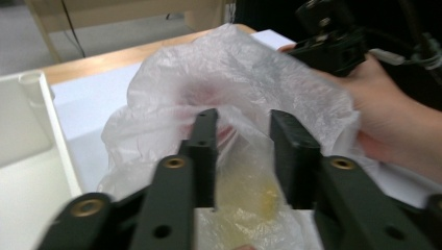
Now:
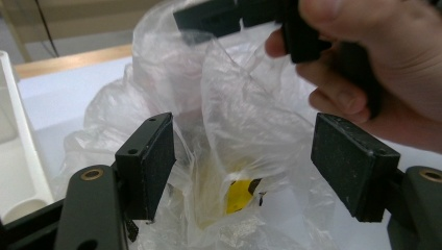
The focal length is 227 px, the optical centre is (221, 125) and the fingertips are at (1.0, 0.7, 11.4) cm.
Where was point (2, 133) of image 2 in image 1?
[38, 144]
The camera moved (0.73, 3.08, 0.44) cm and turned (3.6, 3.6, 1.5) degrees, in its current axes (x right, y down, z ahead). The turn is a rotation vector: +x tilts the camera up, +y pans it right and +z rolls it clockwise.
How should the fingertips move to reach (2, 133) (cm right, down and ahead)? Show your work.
Same point in image 1: (38, 144)
Lens distortion: small
Without the rotation = (38, 144) rotated by (-3.6, -3.6, -1.5) degrees = (12, 165)
Disparity in y = 165 - 133 = 32 px
Pixels from centre = 165 - 125 = 40 px
Depth = (focal length × move down - pixels from centre × move ahead) / disparity = (227 × 3.08 - 40 × 0.44) / 32 = (699.16 - 17.6) / 32 = 681.56 / 32 = 21.3 cm
Right of the camera ≈ -20.7 cm
Down from the camera ≈ 0.8 cm
Offset = (right, down, depth) - fingertips = (-20.7, 0.8, 21.3) - (1.0, 0.7, 11.4) = (-21.7, 0.1, 9.9) cm
Would the fingertips close on that exact spot? no
